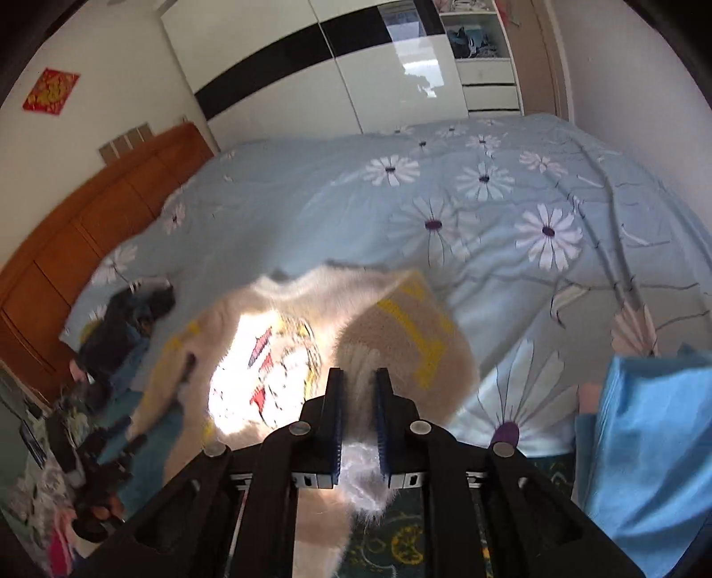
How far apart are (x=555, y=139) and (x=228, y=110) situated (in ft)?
6.485

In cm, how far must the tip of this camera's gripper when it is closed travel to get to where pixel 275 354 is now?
27.0

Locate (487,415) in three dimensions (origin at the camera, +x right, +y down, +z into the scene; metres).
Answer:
(0.130, 0.109, 0.231)

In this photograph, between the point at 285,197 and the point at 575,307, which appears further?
the point at 285,197

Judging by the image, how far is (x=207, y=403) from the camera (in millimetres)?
358

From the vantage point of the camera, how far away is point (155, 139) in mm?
1062

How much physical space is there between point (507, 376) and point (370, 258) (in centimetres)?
31.0

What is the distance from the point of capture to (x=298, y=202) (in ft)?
2.631

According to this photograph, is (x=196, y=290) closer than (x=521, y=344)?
No

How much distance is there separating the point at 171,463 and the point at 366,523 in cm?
32.0

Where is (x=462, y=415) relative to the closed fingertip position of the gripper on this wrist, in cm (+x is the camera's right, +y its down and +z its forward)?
(10.5, 7.2, 11.1)

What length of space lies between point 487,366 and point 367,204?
50.9 cm

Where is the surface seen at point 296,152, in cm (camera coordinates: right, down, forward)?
(-30.4, -80.0, 123.8)

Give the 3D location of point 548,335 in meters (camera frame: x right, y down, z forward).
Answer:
(0.227, 0.035, 0.258)

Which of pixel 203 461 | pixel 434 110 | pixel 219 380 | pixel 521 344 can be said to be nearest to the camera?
pixel 203 461

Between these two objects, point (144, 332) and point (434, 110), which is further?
point (434, 110)

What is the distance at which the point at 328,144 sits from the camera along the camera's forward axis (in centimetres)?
123.7

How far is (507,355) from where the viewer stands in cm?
26.1

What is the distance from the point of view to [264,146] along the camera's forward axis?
129.6cm

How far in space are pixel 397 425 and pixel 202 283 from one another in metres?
0.743

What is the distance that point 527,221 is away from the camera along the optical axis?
408 mm

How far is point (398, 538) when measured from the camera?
0.191m

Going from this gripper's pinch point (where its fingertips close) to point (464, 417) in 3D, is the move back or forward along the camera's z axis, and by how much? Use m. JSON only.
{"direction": "forward", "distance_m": 0.109}

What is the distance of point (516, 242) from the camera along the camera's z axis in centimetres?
38.0

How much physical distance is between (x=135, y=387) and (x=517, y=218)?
0.913 metres

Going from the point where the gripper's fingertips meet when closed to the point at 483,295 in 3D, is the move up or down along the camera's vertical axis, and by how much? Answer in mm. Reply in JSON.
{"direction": "up", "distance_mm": 51}

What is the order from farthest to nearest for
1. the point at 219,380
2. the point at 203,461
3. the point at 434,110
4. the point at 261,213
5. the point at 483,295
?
the point at 434,110 > the point at 261,213 > the point at 219,380 > the point at 483,295 > the point at 203,461
